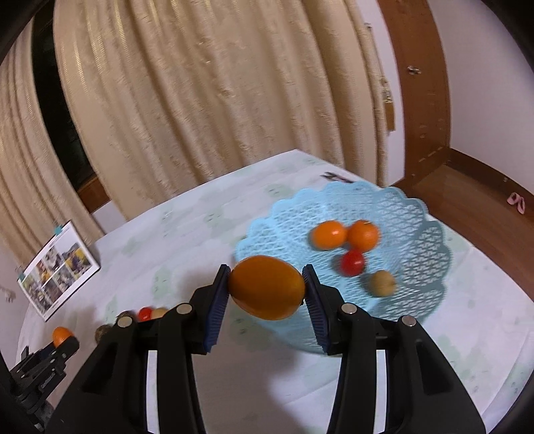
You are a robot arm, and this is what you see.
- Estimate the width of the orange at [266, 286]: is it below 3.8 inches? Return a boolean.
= true
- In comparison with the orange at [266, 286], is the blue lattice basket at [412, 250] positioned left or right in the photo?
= right
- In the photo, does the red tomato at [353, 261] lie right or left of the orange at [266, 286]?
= right
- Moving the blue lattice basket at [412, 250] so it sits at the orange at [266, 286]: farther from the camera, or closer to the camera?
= closer
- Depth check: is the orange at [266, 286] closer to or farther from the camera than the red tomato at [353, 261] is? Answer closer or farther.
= closer
